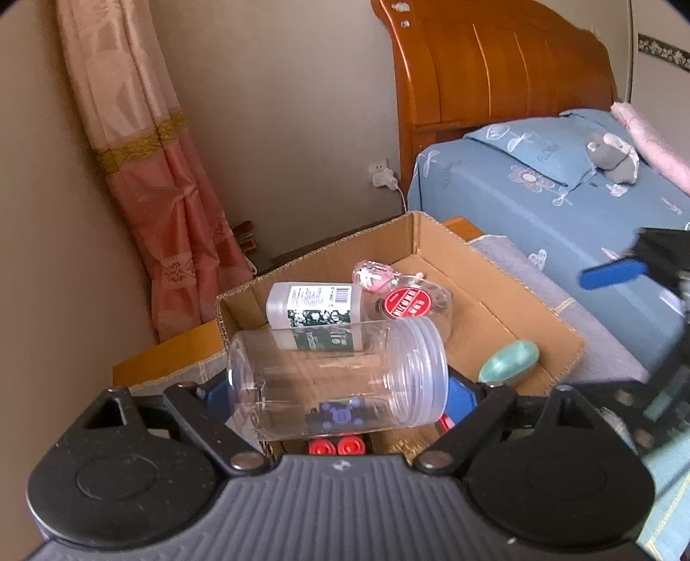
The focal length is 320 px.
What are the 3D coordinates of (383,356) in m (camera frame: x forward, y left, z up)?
(0.128, -0.017, -0.027)

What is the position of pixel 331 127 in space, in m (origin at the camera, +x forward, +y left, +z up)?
(1.026, 0.033, 0.569)

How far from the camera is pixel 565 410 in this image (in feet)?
0.251

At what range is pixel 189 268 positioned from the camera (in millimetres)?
705

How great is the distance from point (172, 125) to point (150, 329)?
0.469 m

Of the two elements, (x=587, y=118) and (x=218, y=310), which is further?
(x=587, y=118)

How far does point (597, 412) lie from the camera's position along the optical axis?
0.218ft

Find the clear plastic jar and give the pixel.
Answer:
[336, 380]

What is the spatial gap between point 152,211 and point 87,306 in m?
0.322

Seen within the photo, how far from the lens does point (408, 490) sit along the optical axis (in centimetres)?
5.1

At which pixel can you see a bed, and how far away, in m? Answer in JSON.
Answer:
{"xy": [561, 194], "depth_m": 0.709}

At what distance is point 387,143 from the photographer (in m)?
1.147

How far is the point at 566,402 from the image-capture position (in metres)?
0.077

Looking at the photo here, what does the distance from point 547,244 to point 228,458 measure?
0.773 m

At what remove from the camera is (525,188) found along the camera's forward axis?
746 millimetres

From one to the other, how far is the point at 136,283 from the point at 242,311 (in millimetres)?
523

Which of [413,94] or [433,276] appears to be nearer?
[433,276]

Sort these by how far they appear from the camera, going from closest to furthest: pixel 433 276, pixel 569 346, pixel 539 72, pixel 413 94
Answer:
pixel 569 346, pixel 433 276, pixel 413 94, pixel 539 72

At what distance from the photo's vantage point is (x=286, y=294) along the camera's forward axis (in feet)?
0.935

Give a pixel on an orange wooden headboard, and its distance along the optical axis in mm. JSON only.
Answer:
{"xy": [496, 74], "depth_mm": 911}
